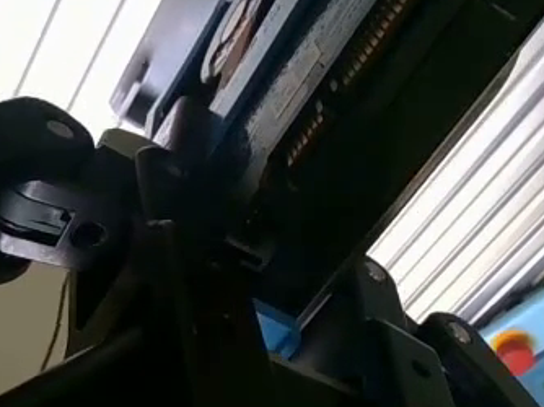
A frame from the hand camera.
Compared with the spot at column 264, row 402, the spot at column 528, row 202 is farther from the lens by 0.46 m.
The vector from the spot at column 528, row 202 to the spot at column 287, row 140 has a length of 0.48 m.
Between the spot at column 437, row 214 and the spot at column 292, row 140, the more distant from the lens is the spot at column 437, row 214.
